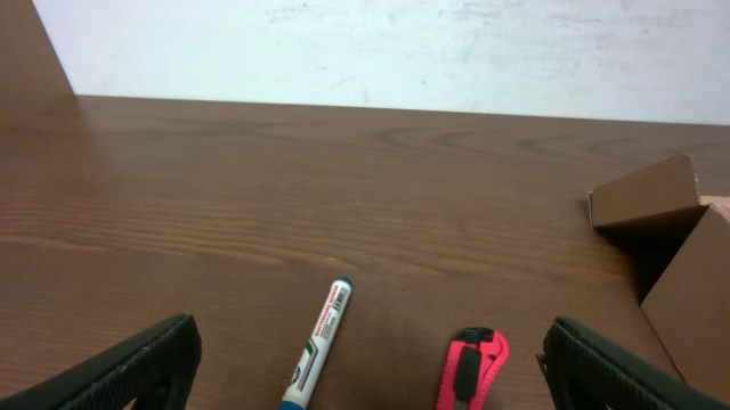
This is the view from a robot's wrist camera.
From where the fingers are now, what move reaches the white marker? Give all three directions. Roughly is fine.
4 centimeters to the left, 12 centimeters down, 7 centimeters forward.
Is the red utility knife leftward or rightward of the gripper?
Right.
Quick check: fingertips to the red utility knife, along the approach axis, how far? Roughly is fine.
11 centimeters.
